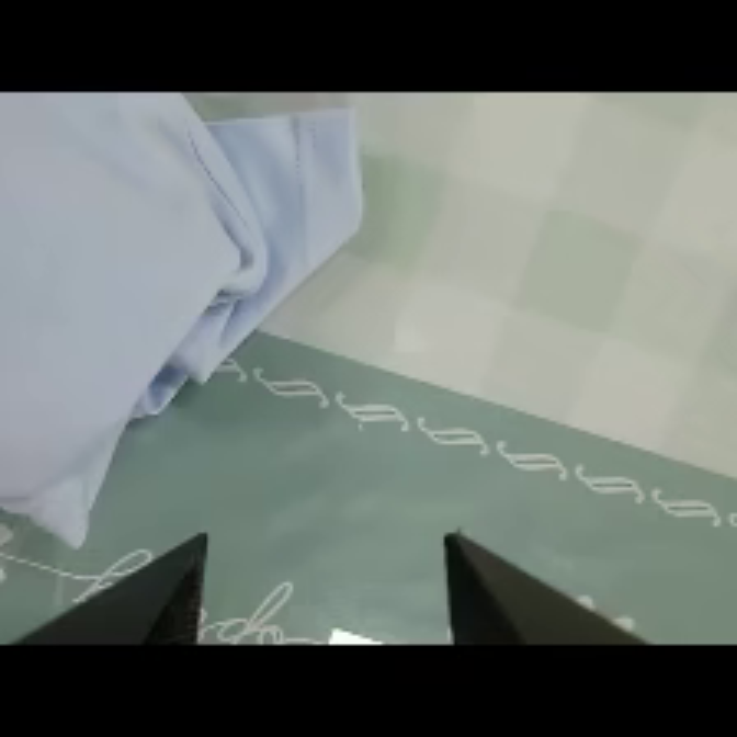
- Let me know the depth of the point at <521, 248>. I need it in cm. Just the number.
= 29.4
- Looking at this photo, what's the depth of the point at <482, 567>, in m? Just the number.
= 0.170
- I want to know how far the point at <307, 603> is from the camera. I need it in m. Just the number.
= 0.343
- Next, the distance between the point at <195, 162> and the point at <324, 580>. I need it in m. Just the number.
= 0.185
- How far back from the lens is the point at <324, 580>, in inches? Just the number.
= 13.4
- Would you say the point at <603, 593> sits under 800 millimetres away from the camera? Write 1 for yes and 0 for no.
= 1
